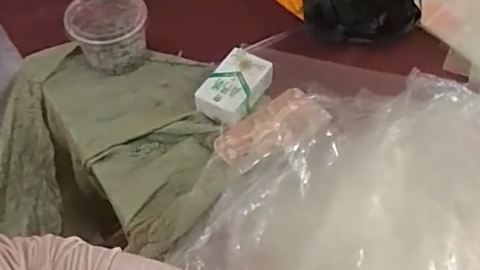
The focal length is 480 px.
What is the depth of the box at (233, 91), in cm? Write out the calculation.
Opposite edges: (259, 57), (210, 118)
True size ≈ 11.4 cm
Size in the image = √((259 − 210)² + (118 − 57)²) = 78 px
Depth = focal length × true size / size in the image = 480 × 11.4 / 78 = 70.2 cm
